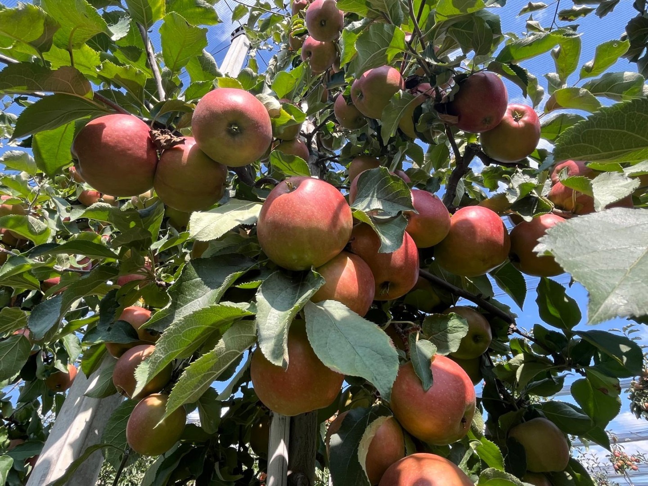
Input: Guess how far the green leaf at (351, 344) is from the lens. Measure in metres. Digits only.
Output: 0.367
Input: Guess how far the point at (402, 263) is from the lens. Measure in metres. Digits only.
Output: 0.489
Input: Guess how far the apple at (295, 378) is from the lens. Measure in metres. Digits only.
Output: 0.408
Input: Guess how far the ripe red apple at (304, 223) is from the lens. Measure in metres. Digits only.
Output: 0.429
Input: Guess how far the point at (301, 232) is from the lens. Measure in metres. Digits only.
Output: 0.429
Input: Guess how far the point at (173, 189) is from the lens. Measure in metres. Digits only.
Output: 0.533
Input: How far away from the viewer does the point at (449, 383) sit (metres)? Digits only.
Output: 0.468
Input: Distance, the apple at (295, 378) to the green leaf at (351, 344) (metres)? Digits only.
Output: 0.069
